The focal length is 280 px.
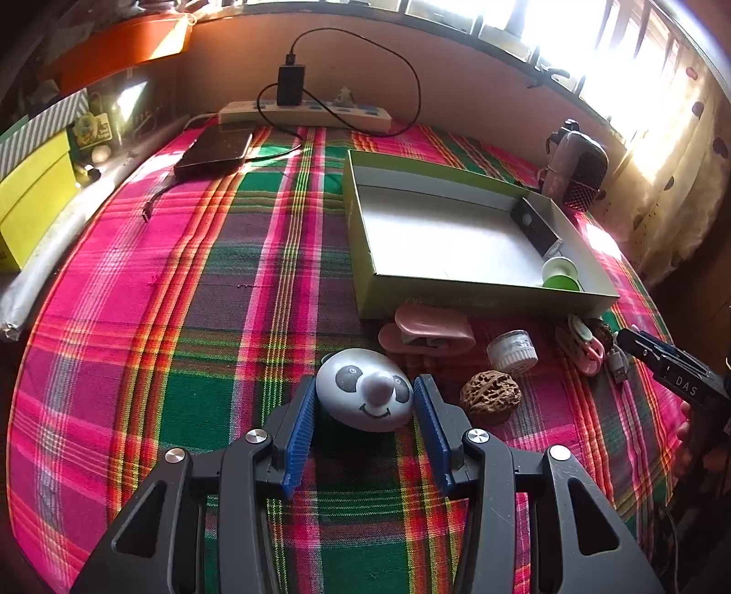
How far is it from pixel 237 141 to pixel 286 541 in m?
0.34

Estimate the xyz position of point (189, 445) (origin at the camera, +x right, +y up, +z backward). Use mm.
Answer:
(-79, -61, -98)

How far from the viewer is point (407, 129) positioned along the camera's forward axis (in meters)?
0.40

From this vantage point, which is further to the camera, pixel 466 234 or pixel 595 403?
pixel 466 234

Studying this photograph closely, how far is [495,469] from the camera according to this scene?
6.0cm

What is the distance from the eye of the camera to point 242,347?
13.2cm

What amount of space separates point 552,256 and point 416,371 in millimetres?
206

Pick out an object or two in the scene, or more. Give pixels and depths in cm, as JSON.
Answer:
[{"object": "small white jar", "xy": [512, 352], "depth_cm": 13.3}, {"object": "plaid cloth", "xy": [206, 320], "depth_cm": 13.6}, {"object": "walnut", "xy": [490, 396], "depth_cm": 11.6}, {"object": "power strip", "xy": [305, 113], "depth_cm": 31.9}, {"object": "open box", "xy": [480, 293], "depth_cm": 14.4}]

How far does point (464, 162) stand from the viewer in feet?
1.16

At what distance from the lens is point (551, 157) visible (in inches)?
13.27

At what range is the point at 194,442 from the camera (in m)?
0.10

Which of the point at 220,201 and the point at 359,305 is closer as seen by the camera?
the point at 359,305

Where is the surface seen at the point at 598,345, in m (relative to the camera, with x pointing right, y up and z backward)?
(0.174, -0.026, -0.156)

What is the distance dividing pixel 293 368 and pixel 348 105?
41.0cm

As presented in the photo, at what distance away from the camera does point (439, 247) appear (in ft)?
0.68

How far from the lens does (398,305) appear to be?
0.15 m

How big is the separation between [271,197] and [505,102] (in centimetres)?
51.9

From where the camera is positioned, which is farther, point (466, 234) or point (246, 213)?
point (466, 234)
